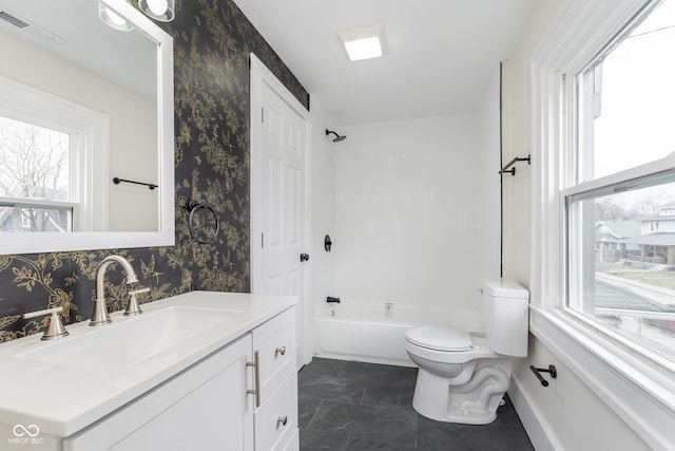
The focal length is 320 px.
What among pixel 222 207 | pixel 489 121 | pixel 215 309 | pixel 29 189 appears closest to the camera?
pixel 29 189

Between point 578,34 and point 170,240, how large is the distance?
1831 mm

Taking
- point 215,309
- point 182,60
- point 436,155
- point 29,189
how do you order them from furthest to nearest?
point 436,155 > point 182,60 > point 215,309 > point 29,189

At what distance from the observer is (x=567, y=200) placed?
4.95 ft

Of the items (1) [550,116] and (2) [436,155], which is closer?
(1) [550,116]

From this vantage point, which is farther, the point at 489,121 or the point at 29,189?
the point at 489,121

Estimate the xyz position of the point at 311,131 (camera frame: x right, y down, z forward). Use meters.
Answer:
(-0.22, -0.81, 2.74)

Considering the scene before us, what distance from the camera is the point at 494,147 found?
8.16 ft

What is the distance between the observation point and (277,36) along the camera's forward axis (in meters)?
1.98

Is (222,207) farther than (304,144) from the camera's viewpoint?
No

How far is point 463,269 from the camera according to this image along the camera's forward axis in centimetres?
324

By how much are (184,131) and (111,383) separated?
1056mm

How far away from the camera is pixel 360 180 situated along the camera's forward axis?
11.7 feet

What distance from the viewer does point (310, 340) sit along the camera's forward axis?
9.06 ft

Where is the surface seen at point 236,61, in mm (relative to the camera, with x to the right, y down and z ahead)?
(-543, -882, 1711)

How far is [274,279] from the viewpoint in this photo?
2.13 m

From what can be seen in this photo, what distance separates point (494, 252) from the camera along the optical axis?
2494 mm

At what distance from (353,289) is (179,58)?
2753 mm

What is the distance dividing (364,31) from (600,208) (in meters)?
1.52

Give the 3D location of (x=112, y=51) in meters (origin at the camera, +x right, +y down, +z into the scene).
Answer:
(-0.76, -0.59, 1.07)

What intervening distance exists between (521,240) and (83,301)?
6.87 feet

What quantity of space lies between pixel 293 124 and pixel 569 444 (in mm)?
2400

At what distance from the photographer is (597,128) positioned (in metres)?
1.31
